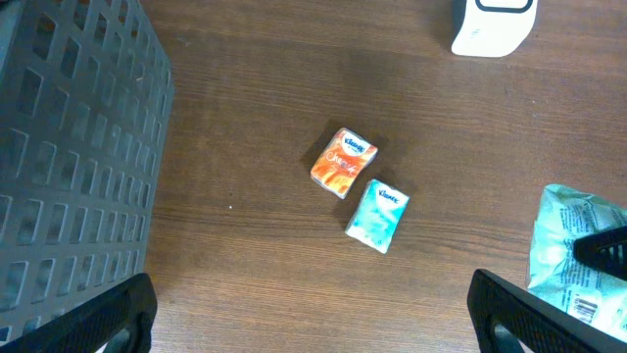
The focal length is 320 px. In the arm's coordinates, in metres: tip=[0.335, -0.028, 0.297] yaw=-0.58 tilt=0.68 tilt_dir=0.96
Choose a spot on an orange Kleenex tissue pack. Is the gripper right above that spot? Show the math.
Orange Kleenex tissue pack: pixel (349, 152)
Where the gripper would land: (306, 259)
Error right in the picture ≈ 0.050 m
Error up in the picture ≈ 0.132 m
Picture right, in the arm's axes = (cos(yaw), sin(yaw)) = (cos(-0.58), sin(-0.58)) = (0.836, -0.548)
Picture up, in the arm's axes = (-sin(yaw), cos(yaw)) = (0.548, 0.836)
Move = error right * picture right + error up * picture up = 0.050 * (0.836, -0.548) + 0.132 * (0.548, 0.836) = (0.114, 0.083) m
Target = tip + move = (0.335, -0.028) + (0.114, 0.083) = (0.449, 0.055) m
Distance to move = sqrt(0.114^2 + 0.083^2) = 0.141 m
Lined up (within 0.02 m)? 0.141 >= 0.02, so no
